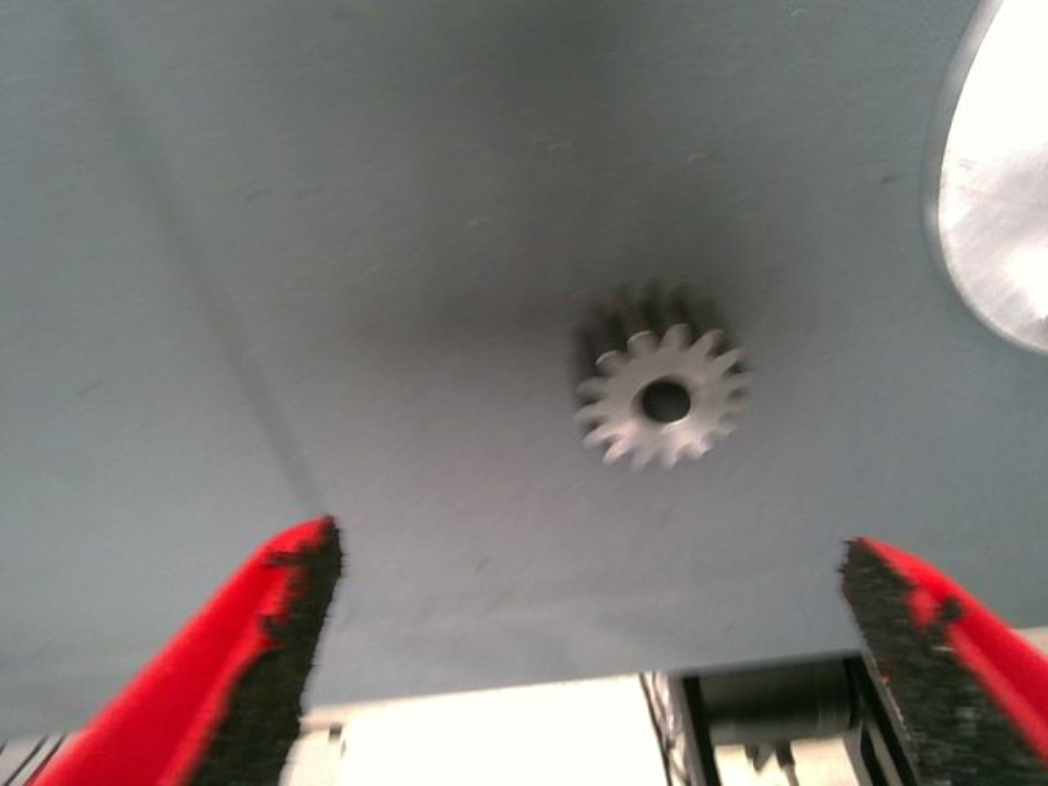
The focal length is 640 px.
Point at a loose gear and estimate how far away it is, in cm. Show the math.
Location: (660, 398)
Edge pixels: (596, 372), (740, 409)
Size in pixels = sqrt((740 - 596)^2 + (409 - 372)^2) = 149 px
True size: about 3.7 cm
Depth = focal length * true size / size in pixels = 640 * 3.7 / 149 = 15.9 cm
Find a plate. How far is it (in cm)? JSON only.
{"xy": [1002, 197], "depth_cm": 14.4}
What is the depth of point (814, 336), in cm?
17.2
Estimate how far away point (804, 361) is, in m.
0.176
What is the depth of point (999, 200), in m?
0.144
